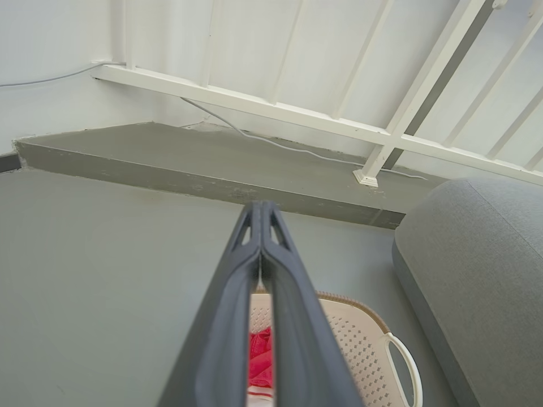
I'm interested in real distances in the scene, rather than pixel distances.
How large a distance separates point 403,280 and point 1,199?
3.078ft

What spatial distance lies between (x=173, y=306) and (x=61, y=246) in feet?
0.867

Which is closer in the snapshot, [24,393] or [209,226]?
[24,393]

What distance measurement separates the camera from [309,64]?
89.3 cm

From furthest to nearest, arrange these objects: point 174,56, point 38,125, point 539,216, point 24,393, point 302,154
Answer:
1. point 302,154
2. point 174,56
3. point 38,125
4. point 539,216
5. point 24,393

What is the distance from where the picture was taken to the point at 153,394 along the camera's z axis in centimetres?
40.1

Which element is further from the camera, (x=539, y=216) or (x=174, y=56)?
(x=174, y=56)

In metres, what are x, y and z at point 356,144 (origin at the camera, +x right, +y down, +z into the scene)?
(0.322, -0.226, 1.073)

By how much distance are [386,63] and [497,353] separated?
2.763ft

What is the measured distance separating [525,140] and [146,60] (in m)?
1.231

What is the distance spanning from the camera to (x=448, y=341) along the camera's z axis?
0.518 meters

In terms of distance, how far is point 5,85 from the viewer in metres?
0.501

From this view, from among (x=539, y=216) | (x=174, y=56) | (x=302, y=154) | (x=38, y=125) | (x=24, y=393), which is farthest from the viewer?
(x=302, y=154)

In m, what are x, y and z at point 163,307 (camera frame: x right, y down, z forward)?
(-0.202, 0.195, 0.504)

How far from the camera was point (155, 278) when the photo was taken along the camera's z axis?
541mm

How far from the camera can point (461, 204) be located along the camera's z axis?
558mm

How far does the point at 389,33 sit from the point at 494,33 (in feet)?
1.059

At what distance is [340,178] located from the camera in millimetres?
924

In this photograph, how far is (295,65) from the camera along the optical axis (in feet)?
2.913

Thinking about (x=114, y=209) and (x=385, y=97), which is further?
(x=385, y=97)

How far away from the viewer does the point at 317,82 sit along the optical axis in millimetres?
933

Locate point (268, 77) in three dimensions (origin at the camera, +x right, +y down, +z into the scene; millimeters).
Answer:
(-10, -429, 917)

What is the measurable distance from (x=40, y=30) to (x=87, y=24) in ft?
0.318
